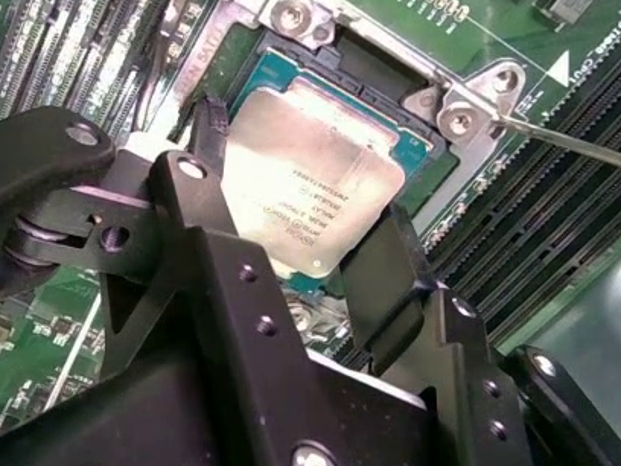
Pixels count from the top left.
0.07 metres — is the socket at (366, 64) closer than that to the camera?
no
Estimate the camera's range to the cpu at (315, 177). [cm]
14.4 centimetres
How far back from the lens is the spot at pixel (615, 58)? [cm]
14.5 centimetres
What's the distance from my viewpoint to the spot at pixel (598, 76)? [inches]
5.8 inches
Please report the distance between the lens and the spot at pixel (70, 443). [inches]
2.3 inches
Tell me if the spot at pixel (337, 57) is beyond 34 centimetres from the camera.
no
